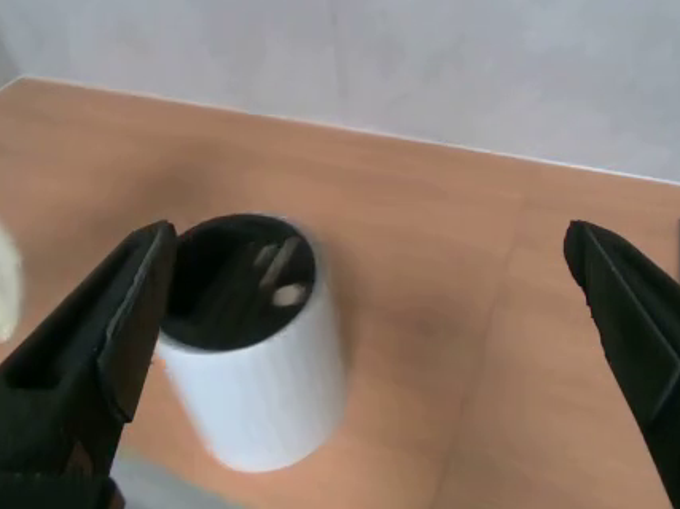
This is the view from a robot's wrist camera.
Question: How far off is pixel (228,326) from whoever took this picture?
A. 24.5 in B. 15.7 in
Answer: B. 15.7 in

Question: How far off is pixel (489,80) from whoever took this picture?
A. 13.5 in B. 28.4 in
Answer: B. 28.4 in

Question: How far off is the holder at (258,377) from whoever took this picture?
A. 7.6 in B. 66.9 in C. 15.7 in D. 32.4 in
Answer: C. 15.7 in

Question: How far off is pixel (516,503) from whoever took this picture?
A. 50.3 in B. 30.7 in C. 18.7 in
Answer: C. 18.7 in

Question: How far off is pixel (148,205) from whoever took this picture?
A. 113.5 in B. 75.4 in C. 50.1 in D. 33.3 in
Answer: D. 33.3 in

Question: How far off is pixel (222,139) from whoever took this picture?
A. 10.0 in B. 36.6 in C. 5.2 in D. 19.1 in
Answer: B. 36.6 in

